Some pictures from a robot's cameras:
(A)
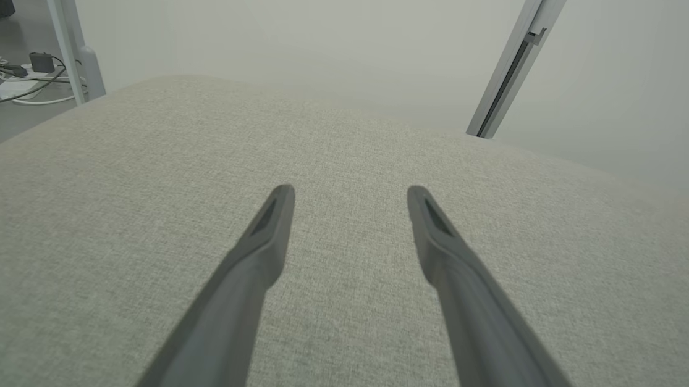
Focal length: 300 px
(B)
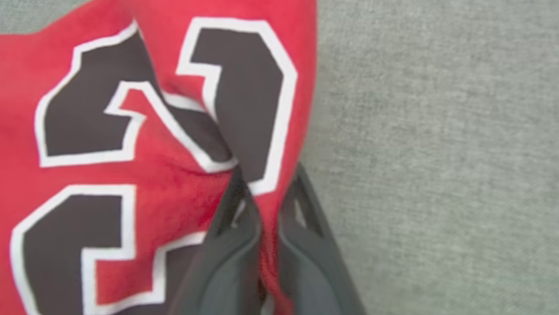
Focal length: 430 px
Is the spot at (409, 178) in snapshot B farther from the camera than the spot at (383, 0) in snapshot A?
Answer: No.
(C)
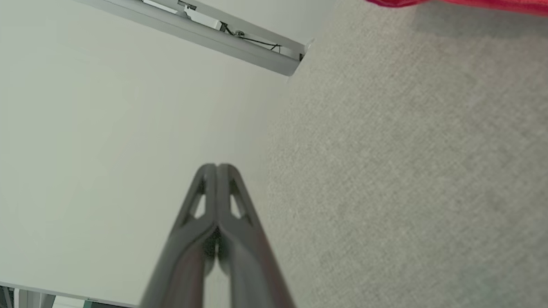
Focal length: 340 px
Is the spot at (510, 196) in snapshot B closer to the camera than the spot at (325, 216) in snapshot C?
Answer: Yes.
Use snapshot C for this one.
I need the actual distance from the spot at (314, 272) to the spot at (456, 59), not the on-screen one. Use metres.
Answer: Around 0.150 meters.
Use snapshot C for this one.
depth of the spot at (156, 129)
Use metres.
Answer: Around 0.746 meters.
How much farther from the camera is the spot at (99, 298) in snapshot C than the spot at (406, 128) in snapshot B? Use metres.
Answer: 0.948 meters.
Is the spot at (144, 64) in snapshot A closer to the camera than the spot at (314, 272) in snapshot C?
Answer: No.
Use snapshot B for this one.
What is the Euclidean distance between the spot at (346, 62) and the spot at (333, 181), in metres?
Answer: Around 0.045 meters.
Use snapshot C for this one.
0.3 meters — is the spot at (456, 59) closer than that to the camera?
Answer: Yes.
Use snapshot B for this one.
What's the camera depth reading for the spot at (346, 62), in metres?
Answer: Around 0.148 meters.
